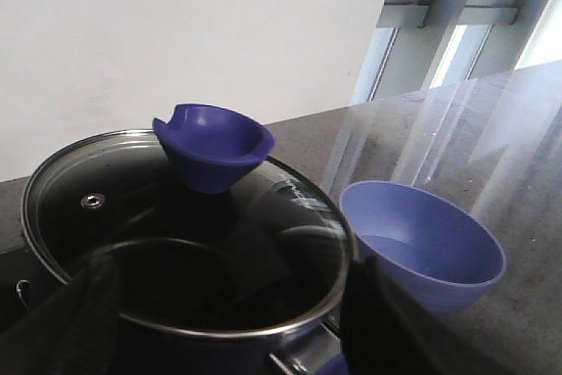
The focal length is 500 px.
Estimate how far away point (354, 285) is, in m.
0.107
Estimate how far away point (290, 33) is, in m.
0.680
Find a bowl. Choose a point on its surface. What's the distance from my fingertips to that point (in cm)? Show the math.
Where the fingertips would meet: at (233, 293), depth ≈ 11.6 cm
Bowl: at (440, 254), depth ≈ 50.2 cm
Ahead = object depth − fingertip depth = 50.2 − 11.6 = 38.6 cm
Right of the fingertips ≈ 20.4 cm
Down from the fingertips ≈ 7.1 cm
Straight-line distance = √(ahead² + right² + down²) = √(38.6² + 20.4² + 7.1²) = 44.2 cm
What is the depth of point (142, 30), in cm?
51.4
